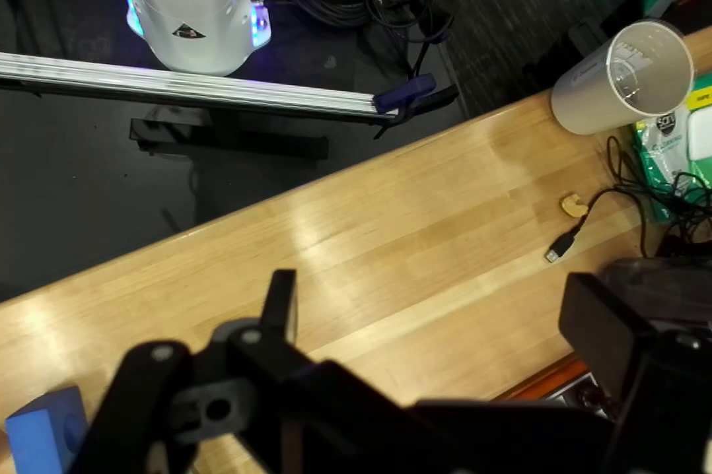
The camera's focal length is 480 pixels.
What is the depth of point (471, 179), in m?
0.586
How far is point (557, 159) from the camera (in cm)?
60.4
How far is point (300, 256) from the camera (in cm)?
55.0
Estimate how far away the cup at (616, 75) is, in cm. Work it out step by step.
Actual size ≈ 9.4 cm
Edge pixels: (597, 49), (648, 117)
Size in pixels = √((648 - 597)² + (117 - 49)²) = 85 px
Depth = focal length × actual size / size in pixels = 480 × 9.4 / 85 = 53.1 cm
